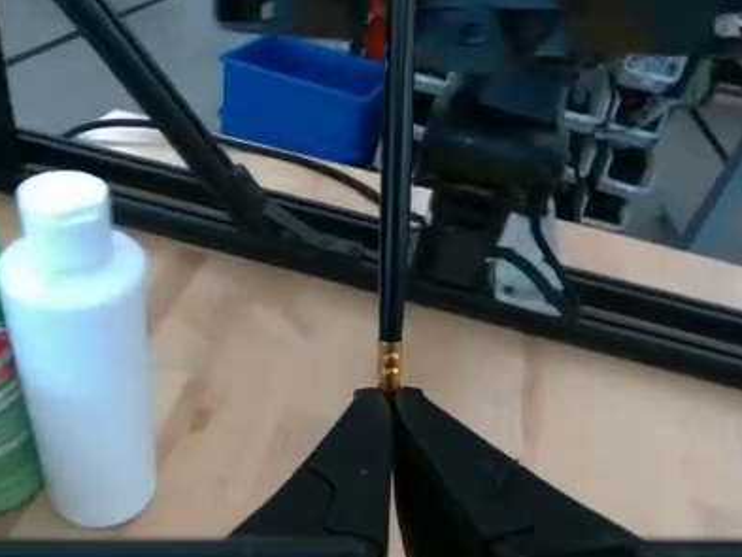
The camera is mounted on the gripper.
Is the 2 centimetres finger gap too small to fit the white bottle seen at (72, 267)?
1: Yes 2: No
1
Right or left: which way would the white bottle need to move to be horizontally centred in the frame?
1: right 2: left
1
